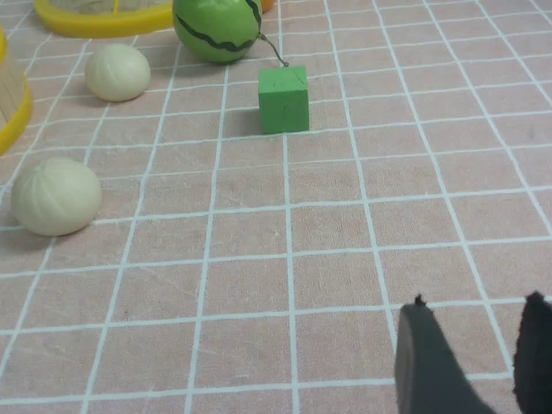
Question: Which one is farther, camera-wise: pixel <410, 325> or pixel <79, 192>?
Answer: pixel <79, 192>

Question: Which one is farther, camera-wise: pixel <415, 283> or pixel <470, 158>?
Answer: pixel <470, 158>

Question: Quick one: depth of pixel <236, 191>?
Answer: 34 cm

Question: I'd like the distance from the camera to pixel <376, 204>.
Answer: 32 cm

Question: If you measured straight from pixel <415, 283> to pixel <410, 325> with a ruler, what would you get?
Answer: 18 cm

Question: In this picture, how far from the camera is pixel <461, 185>?
Answer: 32 cm

